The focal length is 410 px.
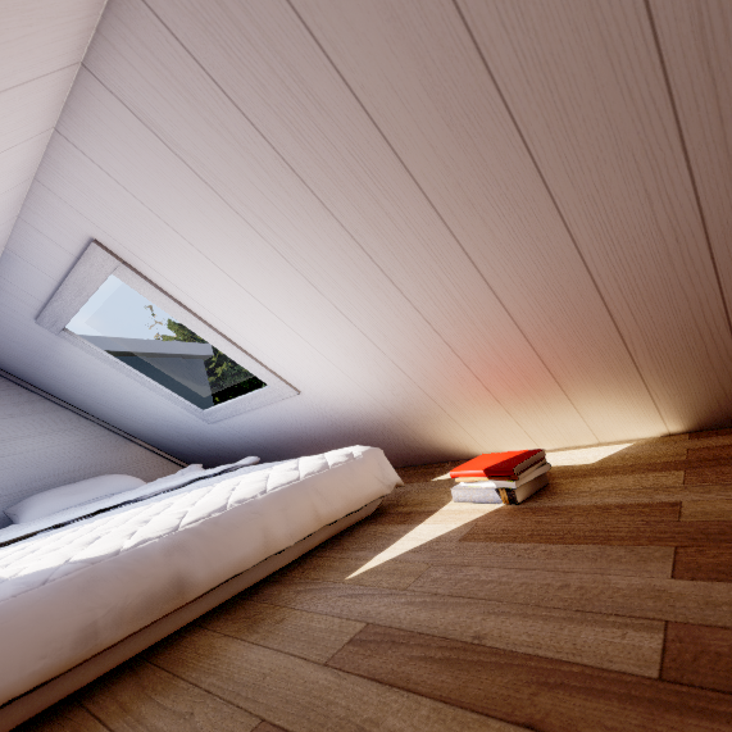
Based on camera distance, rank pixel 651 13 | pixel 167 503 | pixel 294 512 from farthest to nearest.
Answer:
pixel 167 503 > pixel 294 512 > pixel 651 13

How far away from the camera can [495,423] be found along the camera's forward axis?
1663 mm

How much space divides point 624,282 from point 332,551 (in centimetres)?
108

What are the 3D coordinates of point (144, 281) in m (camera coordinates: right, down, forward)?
(-0.77, -0.29, 1.48)

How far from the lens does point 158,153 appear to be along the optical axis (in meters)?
1.08

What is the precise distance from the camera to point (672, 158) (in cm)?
78

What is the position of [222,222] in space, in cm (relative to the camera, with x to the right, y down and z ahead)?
(-41, -41, 120)

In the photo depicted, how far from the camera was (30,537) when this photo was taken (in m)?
1.42

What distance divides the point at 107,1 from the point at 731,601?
57.9 inches

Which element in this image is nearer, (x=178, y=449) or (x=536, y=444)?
(x=536, y=444)

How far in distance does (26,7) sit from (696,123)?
1147 mm

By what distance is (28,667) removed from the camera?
71 cm

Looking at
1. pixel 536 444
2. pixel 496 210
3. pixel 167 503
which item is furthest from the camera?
pixel 536 444

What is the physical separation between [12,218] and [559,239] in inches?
65.8

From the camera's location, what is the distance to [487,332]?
4.16 ft

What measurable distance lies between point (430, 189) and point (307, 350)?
82cm

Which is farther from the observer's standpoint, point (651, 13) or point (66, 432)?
point (66, 432)

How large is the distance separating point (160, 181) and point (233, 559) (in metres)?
1.01

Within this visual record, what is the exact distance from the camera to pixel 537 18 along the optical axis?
0.68 m

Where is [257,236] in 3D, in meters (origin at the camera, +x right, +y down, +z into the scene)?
(-0.31, -0.37, 1.21)

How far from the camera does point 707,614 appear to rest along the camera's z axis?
1.72ft

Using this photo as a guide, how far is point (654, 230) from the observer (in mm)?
893

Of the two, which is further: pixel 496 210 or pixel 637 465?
pixel 637 465
